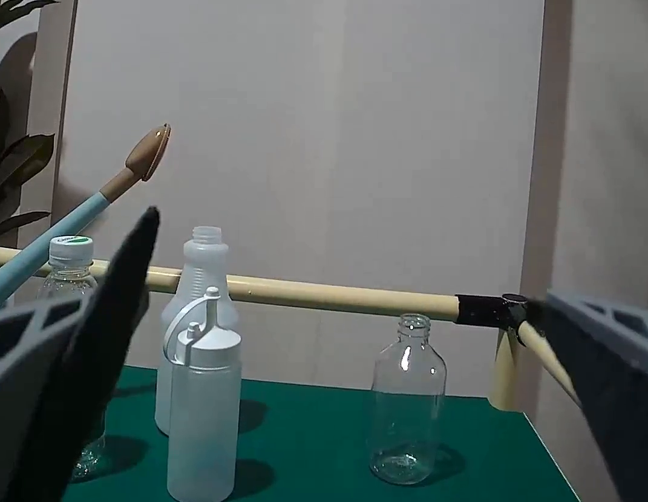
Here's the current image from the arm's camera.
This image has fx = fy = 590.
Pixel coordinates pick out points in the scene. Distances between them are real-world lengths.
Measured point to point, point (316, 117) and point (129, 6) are 0.6 m apart.
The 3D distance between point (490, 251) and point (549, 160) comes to 0.4 m.
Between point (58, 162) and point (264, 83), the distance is 0.6 m.
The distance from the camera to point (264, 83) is 1.6 m.
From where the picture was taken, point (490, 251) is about 1.5 m away.
